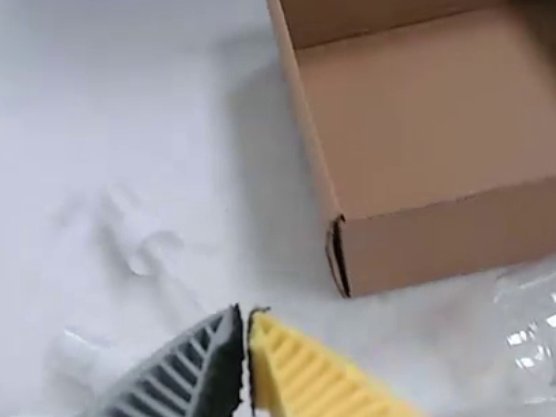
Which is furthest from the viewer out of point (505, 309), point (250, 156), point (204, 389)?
point (250, 156)

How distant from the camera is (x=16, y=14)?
431 millimetres

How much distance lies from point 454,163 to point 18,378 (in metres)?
0.207

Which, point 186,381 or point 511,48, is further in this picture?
point 511,48

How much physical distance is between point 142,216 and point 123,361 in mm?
74

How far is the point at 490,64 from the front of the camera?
0.314 meters

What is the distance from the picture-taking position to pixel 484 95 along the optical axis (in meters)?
0.301

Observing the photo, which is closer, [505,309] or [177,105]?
[505,309]

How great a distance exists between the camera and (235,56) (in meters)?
0.352

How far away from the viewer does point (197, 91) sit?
1.111 ft

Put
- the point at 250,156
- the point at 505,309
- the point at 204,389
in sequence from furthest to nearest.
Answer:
the point at 250,156
the point at 505,309
the point at 204,389

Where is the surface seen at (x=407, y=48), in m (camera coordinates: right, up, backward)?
(0.071, 0.088, -0.335)

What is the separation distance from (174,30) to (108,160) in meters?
0.103

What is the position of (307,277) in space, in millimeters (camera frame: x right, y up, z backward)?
(12, -29, -254)

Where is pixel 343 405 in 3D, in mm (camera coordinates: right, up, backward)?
(11, -33, -103)

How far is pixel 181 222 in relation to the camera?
284 millimetres

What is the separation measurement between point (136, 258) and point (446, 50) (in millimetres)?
194

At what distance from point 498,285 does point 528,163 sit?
7.0 cm

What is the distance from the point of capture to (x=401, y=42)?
1.110ft

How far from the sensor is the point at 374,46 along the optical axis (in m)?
0.341

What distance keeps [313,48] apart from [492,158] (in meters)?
0.128

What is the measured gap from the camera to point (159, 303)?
0.256 meters

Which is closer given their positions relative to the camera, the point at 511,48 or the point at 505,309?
the point at 505,309
